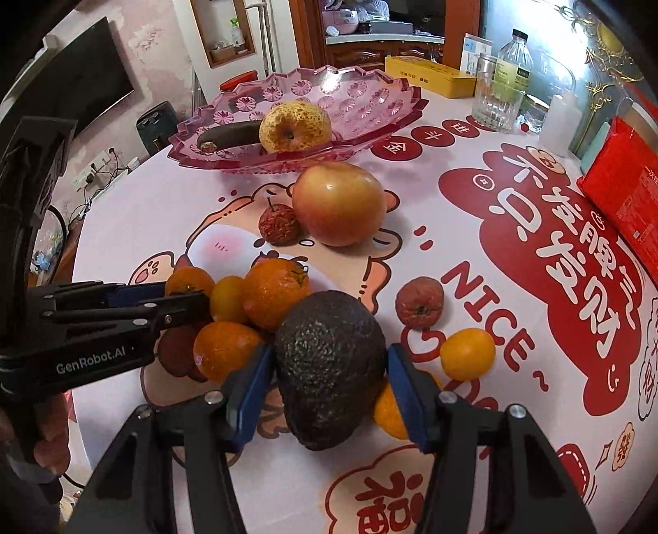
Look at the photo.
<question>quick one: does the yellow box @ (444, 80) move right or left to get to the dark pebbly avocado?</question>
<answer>Left.</answer>
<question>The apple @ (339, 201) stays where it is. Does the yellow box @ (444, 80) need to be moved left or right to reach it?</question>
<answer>Left.</answer>
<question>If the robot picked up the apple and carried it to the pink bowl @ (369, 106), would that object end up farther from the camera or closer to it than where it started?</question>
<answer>Farther.</answer>
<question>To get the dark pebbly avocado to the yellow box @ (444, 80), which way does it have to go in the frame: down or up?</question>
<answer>Up.</answer>
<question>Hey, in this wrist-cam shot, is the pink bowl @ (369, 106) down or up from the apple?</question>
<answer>Up.</answer>
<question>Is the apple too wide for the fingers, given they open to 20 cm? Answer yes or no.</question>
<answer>No.</answer>
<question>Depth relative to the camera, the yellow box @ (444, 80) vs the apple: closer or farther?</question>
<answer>Farther.</answer>
